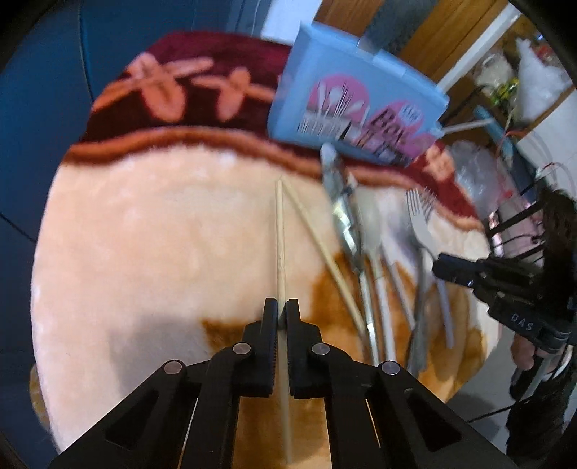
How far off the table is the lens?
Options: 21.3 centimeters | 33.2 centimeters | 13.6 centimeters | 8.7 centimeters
13.6 centimeters
